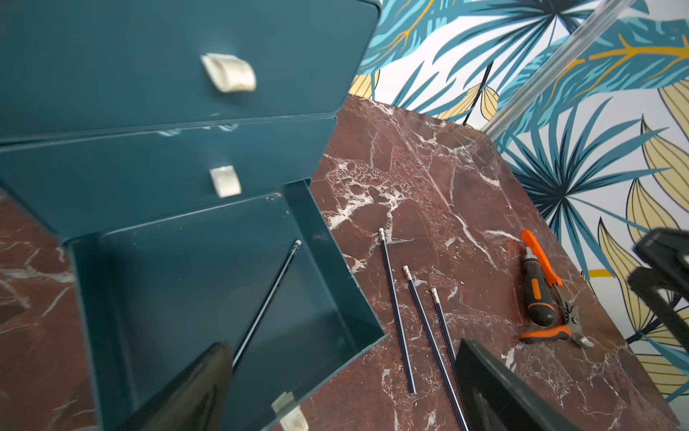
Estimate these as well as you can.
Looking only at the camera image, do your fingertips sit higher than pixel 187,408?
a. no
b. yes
b.
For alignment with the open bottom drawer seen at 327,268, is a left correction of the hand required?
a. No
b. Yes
b.
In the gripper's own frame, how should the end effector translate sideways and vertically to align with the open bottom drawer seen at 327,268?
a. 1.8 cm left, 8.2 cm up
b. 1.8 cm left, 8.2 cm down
b.
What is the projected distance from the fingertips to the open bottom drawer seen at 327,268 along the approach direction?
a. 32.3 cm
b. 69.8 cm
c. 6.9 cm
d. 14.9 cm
d.
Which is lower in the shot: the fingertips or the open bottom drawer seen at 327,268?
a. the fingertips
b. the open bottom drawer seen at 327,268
a.
